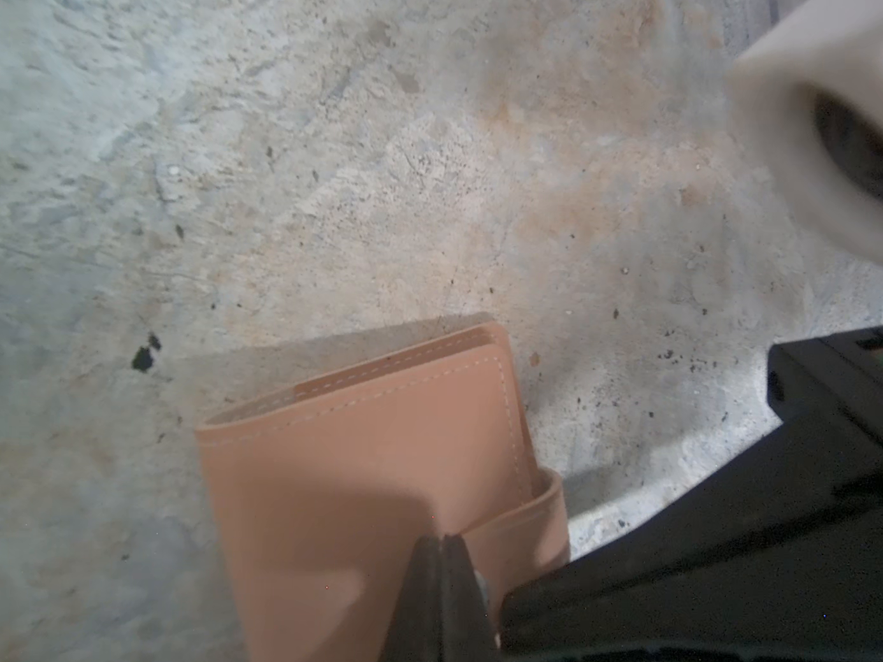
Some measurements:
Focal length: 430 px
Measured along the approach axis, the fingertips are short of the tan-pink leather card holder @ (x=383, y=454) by 0.9 centimetres.
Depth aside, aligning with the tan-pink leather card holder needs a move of 1.1 centimetres left and 1.9 centimetres up.
